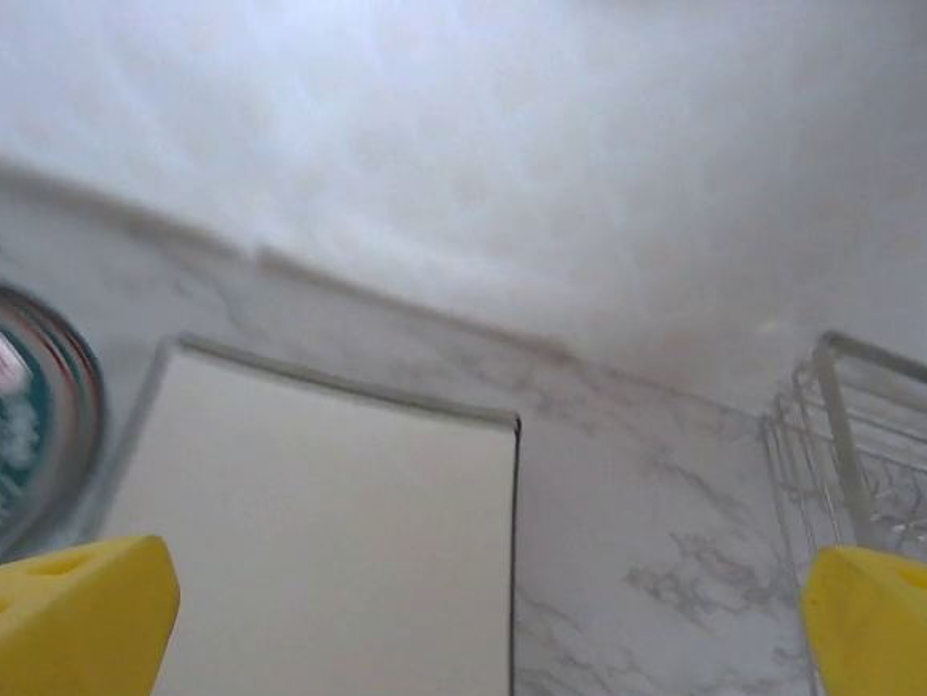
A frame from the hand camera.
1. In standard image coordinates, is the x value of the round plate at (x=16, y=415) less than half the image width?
yes
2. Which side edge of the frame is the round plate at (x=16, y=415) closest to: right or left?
left
